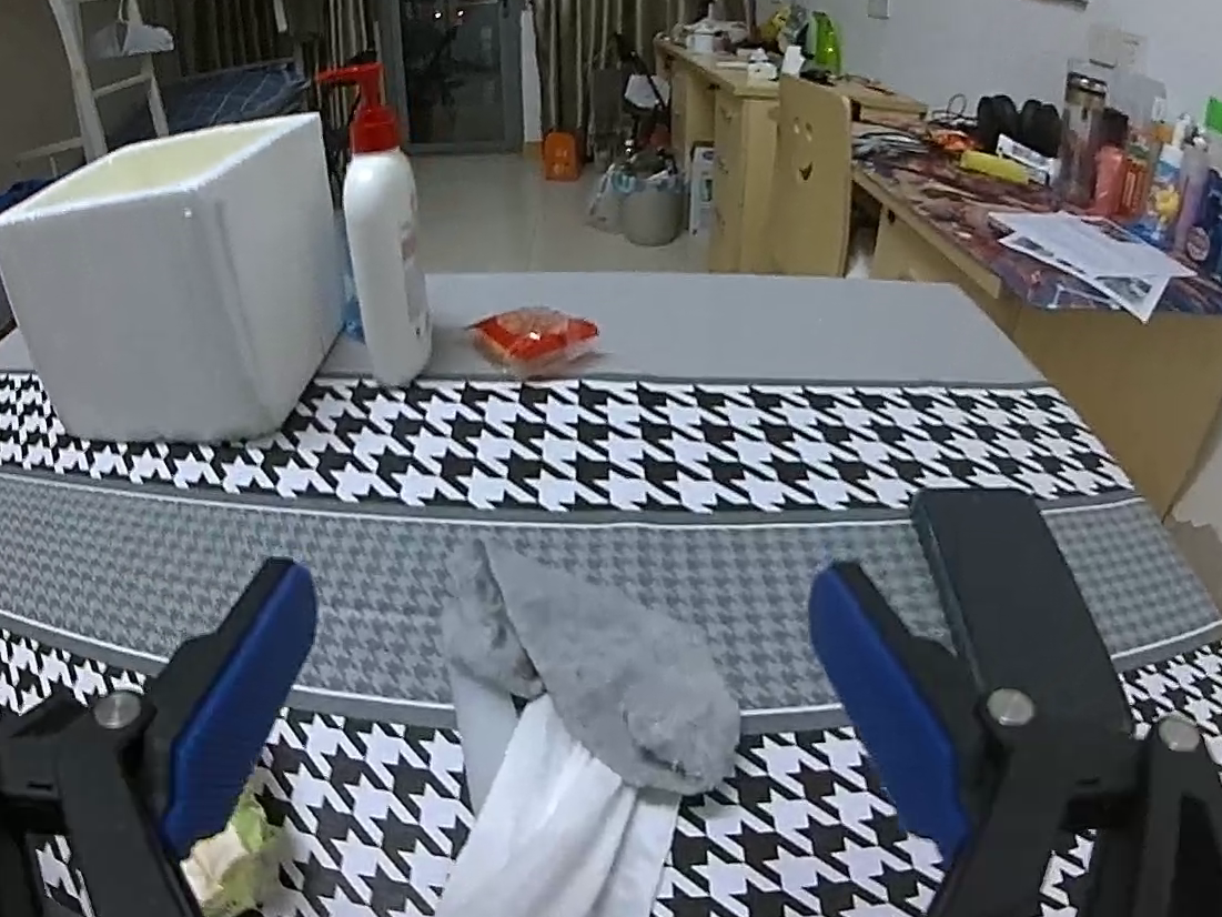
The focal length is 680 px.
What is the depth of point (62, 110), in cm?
243.0
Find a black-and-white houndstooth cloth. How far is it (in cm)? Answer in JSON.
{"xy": [796, 888], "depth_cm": 16.8}
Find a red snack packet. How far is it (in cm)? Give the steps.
Position in the image: (532, 342)
Edges: (479, 350), (598, 329)
Span in pixels = sqrt((598 - 479)^2 + (350 - 329)^2) = 121 px
Actual span ≈ 8.0 cm
Distance = focal length * actual span / span in pixels = 680 * 8.0 / 121 = 45.0 cm
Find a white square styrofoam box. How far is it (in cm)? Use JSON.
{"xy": [173, 288], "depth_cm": 31.5}
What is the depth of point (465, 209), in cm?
303.7
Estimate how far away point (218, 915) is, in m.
0.146
